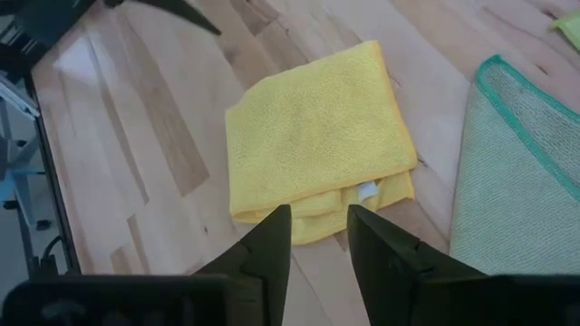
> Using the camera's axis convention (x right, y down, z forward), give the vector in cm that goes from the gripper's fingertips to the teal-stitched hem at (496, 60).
(16.3, -10.8, 13.9)
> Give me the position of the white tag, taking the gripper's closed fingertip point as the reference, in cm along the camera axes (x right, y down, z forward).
(5.7, 0.2, 15.3)
